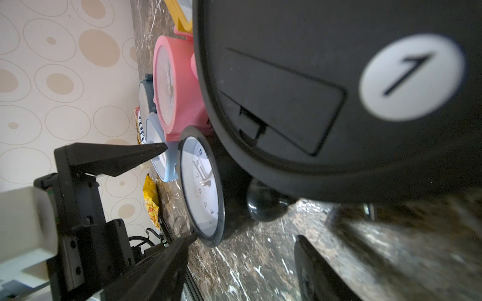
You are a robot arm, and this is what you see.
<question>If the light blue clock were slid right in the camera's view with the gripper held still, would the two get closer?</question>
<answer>Yes</answer>
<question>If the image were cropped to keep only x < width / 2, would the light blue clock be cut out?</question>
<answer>No</answer>
